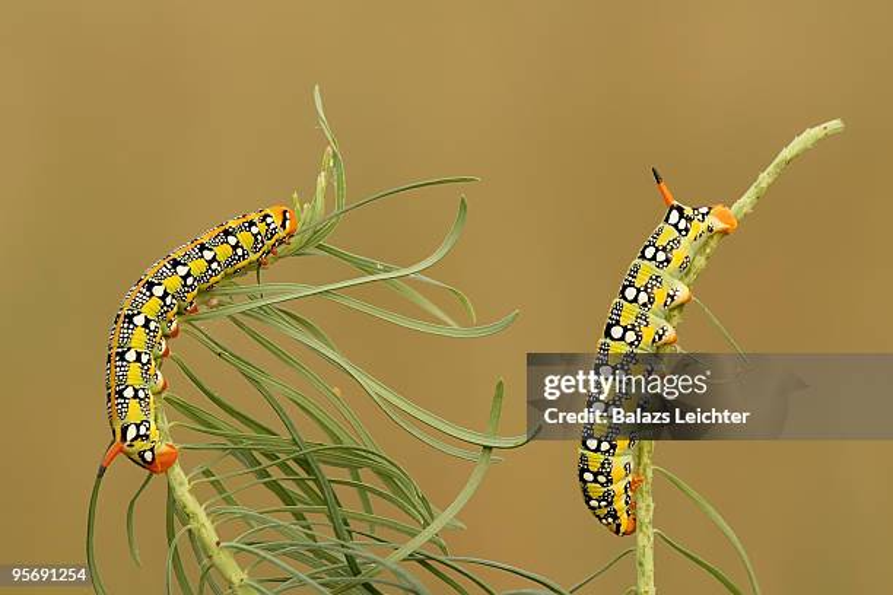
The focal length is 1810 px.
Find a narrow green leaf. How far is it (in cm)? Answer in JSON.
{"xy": [132, 521], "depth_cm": 37.8}
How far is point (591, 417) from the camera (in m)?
0.36
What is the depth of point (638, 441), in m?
0.36
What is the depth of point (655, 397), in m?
0.36
